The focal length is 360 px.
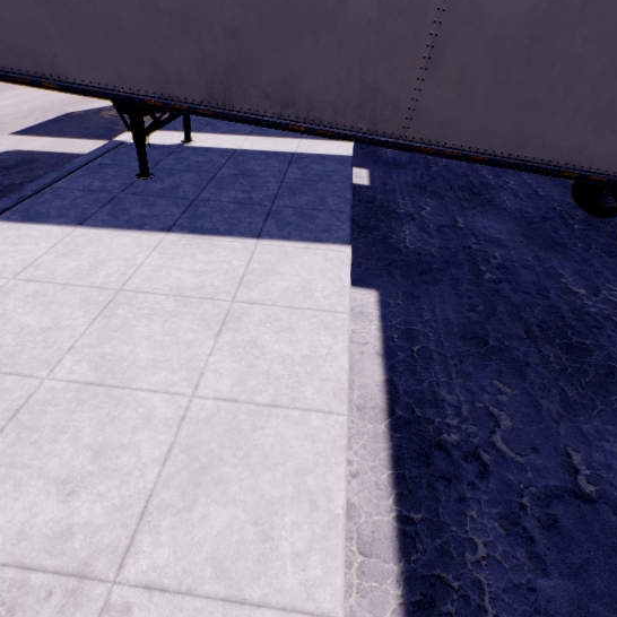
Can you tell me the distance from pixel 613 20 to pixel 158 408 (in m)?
6.61

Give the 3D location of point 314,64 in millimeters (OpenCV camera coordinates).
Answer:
(75, -3315, 5053)

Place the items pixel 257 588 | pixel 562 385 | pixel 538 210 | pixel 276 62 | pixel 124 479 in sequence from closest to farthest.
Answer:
pixel 257 588, pixel 124 479, pixel 562 385, pixel 276 62, pixel 538 210

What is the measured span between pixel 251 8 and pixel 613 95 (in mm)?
4861

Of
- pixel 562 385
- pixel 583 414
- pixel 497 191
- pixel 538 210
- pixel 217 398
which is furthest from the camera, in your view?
pixel 497 191

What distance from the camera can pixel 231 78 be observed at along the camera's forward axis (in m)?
5.24

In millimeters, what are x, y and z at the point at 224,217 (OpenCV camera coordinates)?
(-1255, -1338, 5363)

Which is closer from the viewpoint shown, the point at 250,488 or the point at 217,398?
the point at 250,488

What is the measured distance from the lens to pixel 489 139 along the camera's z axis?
543 cm

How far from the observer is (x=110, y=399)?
9.15 ft

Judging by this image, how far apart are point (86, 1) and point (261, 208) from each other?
3.44 metres

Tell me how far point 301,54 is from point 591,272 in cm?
569

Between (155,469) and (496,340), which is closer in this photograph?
(155,469)

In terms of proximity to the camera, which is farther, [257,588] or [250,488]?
[250,488]

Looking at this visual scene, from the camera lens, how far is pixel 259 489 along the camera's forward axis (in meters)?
2.32

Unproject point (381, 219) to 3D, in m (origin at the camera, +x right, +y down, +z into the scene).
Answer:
(1.34, -1.64, 6.82)

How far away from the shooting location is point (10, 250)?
4.39 m

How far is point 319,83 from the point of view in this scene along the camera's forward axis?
204 inches

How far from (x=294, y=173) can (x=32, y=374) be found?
5.46 metres

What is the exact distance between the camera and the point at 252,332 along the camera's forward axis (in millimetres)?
3471

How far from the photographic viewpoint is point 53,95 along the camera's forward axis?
1276 centimetres

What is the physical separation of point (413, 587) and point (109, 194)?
6377 mm

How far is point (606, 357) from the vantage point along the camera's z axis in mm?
4511
